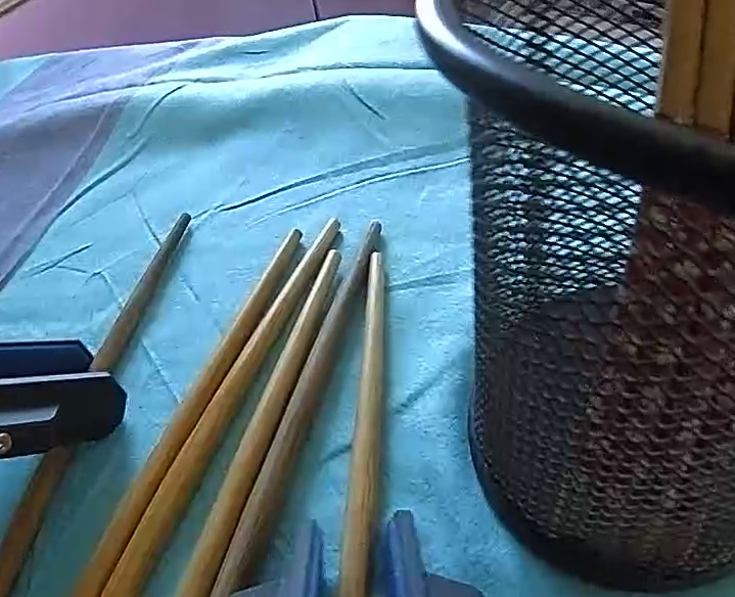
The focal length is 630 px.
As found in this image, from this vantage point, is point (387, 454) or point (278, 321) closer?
point (387, 454)

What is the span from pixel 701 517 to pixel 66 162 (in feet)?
0.878

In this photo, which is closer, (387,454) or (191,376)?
(387,454)

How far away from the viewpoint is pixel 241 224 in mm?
203

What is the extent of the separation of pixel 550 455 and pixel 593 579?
3.3 centimetres

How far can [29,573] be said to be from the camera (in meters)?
0.123

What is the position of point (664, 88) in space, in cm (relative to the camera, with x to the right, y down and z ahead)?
(4.8, -3.6, 9.1)

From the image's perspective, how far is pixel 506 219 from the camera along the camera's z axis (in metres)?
0.081

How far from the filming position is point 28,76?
1.252 ft

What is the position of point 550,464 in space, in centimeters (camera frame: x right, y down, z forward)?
(3.1, 2.7, 9.8)

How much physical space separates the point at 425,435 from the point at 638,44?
0.093 meters

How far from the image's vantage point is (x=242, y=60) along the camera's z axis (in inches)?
11.30

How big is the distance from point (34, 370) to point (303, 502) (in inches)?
3.19

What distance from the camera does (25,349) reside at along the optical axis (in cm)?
14.8

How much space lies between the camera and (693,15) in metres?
0.086

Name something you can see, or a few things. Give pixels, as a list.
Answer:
- mesh holder (702, 394)

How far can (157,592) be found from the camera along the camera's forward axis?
0.117 m

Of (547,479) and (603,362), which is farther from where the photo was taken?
(547,479)
